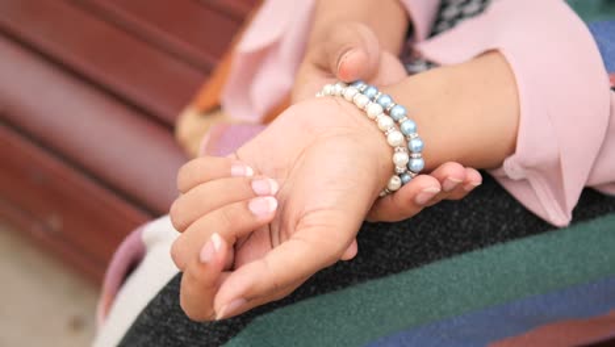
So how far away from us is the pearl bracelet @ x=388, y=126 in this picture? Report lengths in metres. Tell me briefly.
I'd say 0.436 m.
